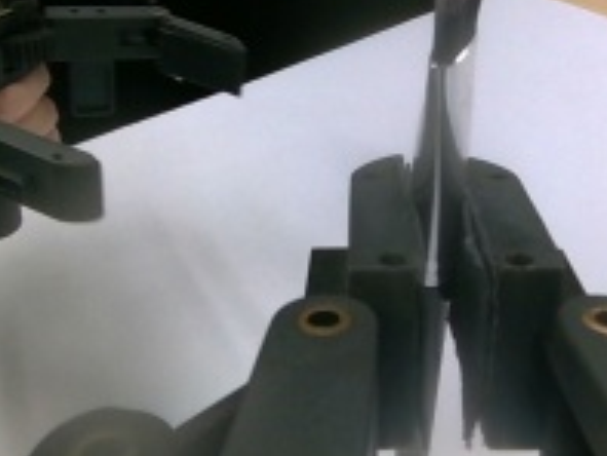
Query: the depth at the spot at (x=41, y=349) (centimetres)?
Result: roughly 35.3 cm
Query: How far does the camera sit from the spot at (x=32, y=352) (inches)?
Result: roughly 13.9 in
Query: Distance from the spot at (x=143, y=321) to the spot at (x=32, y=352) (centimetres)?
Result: roughly 5.6 cm
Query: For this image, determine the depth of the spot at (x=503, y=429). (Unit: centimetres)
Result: roughly 8.1 cm
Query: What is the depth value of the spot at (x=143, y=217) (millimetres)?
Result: roughly 426 mm
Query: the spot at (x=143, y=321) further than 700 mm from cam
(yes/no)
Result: no
